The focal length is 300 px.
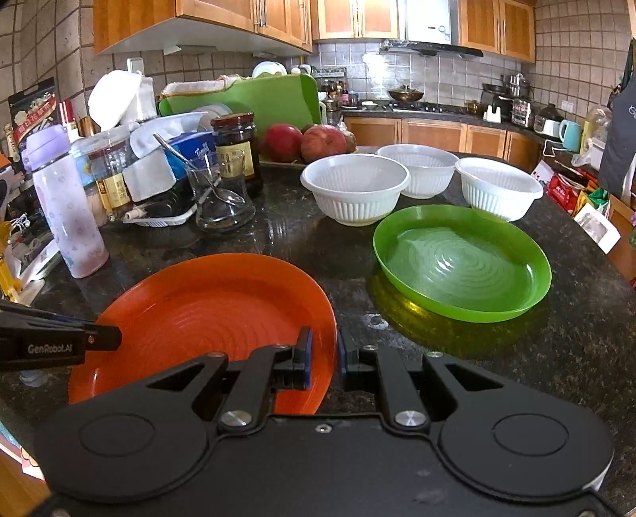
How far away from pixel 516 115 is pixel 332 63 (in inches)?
74.04

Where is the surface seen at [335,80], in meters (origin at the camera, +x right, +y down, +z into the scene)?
(0.097, -1.811, 2.541)

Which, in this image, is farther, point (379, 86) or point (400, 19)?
point (379, 86)

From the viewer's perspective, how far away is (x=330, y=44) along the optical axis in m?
2.415

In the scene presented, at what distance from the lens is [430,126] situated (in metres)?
2.276

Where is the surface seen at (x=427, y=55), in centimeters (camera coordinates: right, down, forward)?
(102.3, -207.6, 230.6)

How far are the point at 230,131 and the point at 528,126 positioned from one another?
2.759 m

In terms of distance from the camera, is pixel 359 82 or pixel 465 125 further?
pixel 359 82

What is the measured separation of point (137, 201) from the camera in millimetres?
360

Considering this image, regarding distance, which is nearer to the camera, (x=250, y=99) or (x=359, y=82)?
(x=250, y=99)

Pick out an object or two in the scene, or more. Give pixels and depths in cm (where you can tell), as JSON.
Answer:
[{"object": "clear glass tumbler", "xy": [223, 199]}, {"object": "dark speckled stone tabletop", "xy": [517, 358], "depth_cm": 18.5}, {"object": "round orange plastic plate", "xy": [207, 310], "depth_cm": 18.7}, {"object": "round green plastic plate", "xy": [461, 263], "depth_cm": 28.1}]

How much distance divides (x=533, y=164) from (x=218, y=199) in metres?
2.945

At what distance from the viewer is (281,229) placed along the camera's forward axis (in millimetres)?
355

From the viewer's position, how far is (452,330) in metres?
0.215

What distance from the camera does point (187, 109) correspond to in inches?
23.94

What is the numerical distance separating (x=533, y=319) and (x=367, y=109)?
8.382 ft

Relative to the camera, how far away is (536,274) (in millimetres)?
249

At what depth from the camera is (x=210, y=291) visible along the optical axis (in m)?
0.198
